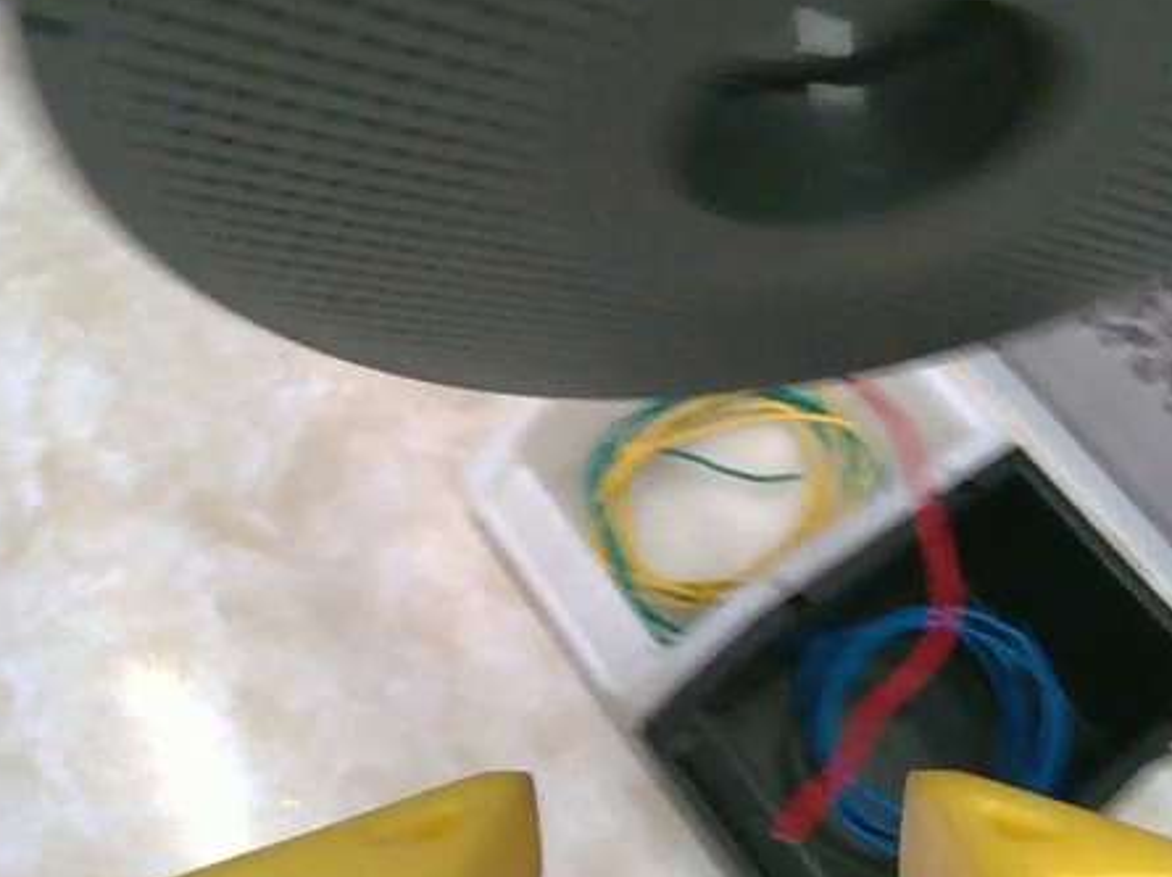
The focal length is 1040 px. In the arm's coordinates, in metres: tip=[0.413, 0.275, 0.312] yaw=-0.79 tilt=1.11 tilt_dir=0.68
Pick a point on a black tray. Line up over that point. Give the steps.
Black tray: at (1125, 643)
Where the gripper would land: below the picture
Gap right in the picture ≈ 0.208 m
Gap up in the picture ≈ 0.149 m
Picture right, in the arm's axes = (cos(yaw), sin(yaw)) = (cos(-0.79), sin(-0.79)) = (0.704, -0.710)
Picture up, in the arm's axes = (-sin(yaw), cos(yaw)) = (0.710, 0.704)
Move = gap right × picture right + gap up × picture up = 0.208 × (0.704, -0.710) + 0.149 × (0.710, 0.704) = (0.252, -0.043) m
Target = tip + move = (0.413, 0.275) + (0.252, -0.043) = (0.665, 0.232) m
Distance to move = √(0.252² + (-0.043)²) = 0.256 m
Lined up to begin with (within 0.02 m)? 0.256 ≥ 0.02, so no
